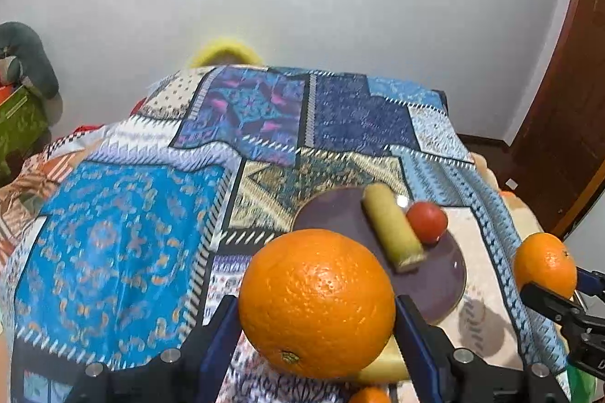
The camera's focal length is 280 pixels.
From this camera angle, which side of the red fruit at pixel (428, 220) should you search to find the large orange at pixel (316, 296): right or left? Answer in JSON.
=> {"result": "left"}
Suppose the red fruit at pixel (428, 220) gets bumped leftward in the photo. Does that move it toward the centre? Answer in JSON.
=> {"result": "yes"}
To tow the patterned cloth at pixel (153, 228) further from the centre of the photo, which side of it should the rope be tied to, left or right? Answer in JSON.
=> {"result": "left"}
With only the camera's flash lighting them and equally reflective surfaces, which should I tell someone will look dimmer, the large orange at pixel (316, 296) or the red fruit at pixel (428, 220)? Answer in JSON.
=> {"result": "the red fruit"}
